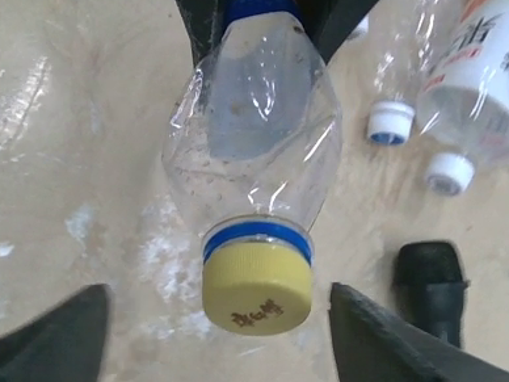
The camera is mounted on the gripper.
Reading the picture upward from its lower edge, which comes last, the yellow cap @ x=256, y=282 or the bottle @ x=251, y=158? Format: JSON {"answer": "the bottle"}
Which direction of camera yaw, left or right, would take the white cap @ x=451, y=171 farther from the middle of the image? Format: JSON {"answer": "left"}
If this photo were turned upside down, which would then appear higher in it: the yellow cap @ x=256, y=282 or the white cap @ x=451, y=171? Format: JSON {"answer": "the yellow cap"}
If the white cap @ x=451, y=171 stays put and the bottle @ x=251, y=158 is nudged so they separate, which way is the bottle @ x=251, y=158 nudged, left or right, as the camera sees it? Format: JSON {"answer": "left"}
